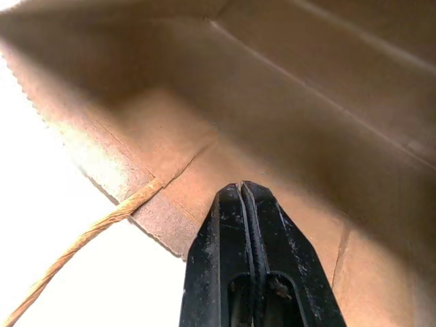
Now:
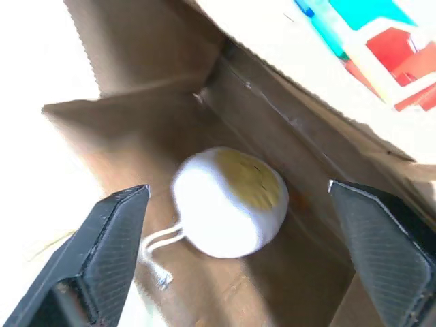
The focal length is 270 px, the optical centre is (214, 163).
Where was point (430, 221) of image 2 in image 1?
on the gripper
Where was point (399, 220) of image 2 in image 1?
on the gripper
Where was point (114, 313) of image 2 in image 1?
on the gripper
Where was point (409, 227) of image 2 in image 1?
on the gripper
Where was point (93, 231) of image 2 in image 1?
on the gripper
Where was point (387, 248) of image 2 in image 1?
on the gripper
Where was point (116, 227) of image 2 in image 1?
on the gripper
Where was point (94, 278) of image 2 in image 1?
on the gripper
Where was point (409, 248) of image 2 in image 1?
on the gripper
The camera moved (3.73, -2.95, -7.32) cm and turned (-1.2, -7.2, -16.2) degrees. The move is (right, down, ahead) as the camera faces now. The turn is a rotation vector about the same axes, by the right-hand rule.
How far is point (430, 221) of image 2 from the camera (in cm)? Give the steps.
Same point in image 1: it moves with the camera, so can't triangulate
Estimated depth ≈ 7.4 cm
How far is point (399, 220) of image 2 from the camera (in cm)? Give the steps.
Same point in image 1: it moves with the camera, so can't triangulate
Estimated depth ≈ 6.6 cm
